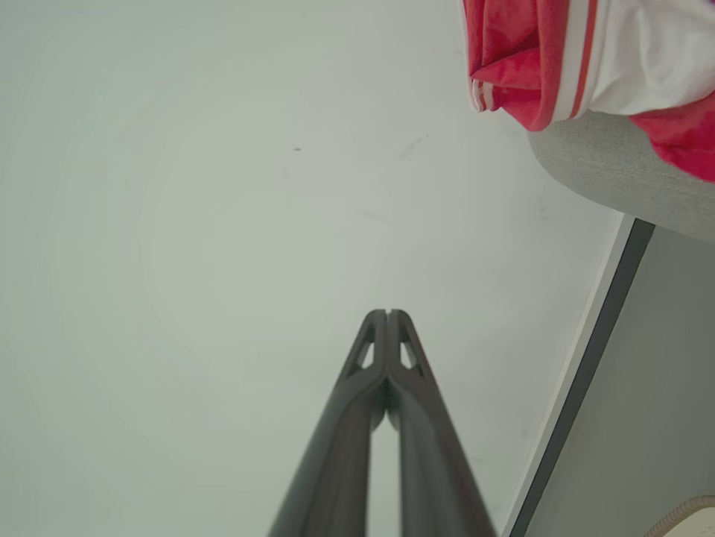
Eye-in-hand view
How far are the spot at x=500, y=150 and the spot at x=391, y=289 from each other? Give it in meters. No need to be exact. 0.28 meters.
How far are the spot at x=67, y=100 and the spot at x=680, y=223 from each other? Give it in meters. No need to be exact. 0.72 meters.
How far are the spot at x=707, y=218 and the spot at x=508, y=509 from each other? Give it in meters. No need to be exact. 0.88 meters.
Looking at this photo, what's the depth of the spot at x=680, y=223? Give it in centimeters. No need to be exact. 22 centimeters.
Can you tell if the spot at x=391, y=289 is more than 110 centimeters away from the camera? No.
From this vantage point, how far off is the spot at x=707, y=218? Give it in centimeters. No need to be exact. 19 centimeters.
